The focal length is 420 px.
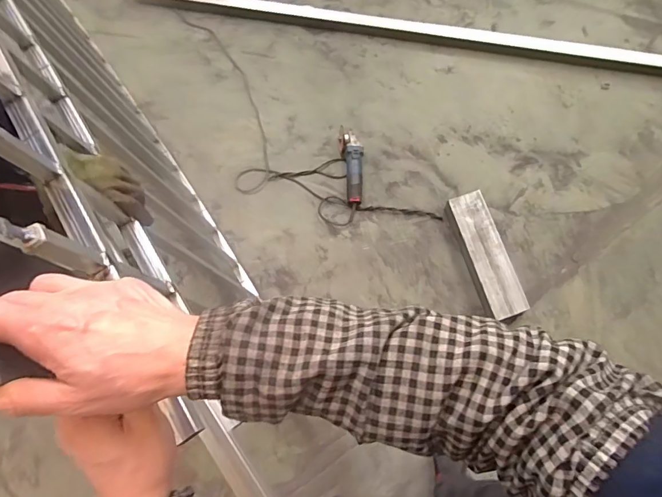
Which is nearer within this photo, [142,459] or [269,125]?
[142,459]

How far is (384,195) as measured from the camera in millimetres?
1470

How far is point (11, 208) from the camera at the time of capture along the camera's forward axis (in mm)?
881

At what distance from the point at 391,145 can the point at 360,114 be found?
177mm

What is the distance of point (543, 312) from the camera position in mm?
1304

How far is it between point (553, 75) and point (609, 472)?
65.83 inches

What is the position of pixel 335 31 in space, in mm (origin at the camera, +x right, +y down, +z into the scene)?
(20, -859, 1667)

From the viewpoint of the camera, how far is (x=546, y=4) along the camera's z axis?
5.257 feet

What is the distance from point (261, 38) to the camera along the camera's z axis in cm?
168.4

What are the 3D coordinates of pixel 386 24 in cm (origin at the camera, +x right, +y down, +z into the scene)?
(22.0, -88.4, 164.6)

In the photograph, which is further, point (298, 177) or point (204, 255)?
point (298, 177)

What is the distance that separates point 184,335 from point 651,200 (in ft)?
5.357

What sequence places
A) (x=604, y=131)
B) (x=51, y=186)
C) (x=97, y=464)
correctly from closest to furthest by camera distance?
(x=97, y=464), (x=51, y=186), (x=604, y=131)

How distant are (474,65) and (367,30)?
45.1 cm

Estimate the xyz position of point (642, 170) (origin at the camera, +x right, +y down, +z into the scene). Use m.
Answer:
(1.101, -0.276, 1.396)

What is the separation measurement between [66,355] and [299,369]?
0.470 ft

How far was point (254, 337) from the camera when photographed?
0.284 metres

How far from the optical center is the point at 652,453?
0.713ft

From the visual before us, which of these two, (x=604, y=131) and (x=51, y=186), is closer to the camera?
(x=51, y=186)

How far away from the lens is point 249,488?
1.689 ft

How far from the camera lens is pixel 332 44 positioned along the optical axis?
65.03 inches

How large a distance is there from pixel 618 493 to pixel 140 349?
0.296 meters

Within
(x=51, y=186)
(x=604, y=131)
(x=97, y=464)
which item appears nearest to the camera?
(x=97, y=464)
